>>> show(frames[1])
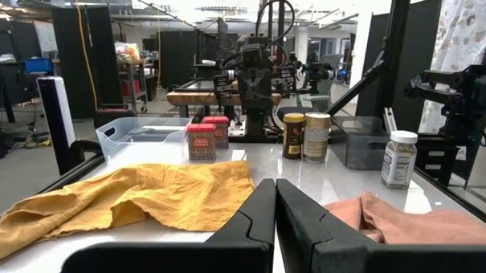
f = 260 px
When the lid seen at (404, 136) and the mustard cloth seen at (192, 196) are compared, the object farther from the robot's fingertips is the lid.
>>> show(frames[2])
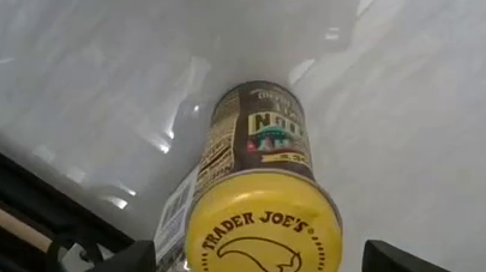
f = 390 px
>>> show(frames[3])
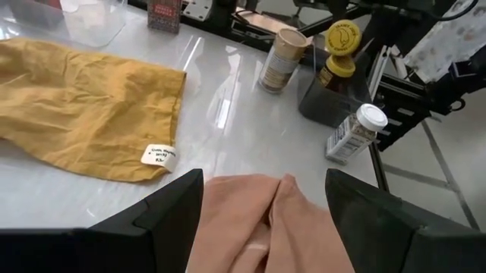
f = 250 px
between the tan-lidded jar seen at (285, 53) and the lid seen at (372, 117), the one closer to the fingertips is the lid.
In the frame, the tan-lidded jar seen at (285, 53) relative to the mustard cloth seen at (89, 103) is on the right.
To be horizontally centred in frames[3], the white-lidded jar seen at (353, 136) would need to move left.
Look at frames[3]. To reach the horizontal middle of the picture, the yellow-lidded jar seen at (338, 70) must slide left.
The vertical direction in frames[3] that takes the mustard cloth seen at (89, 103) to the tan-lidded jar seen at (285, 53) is up.
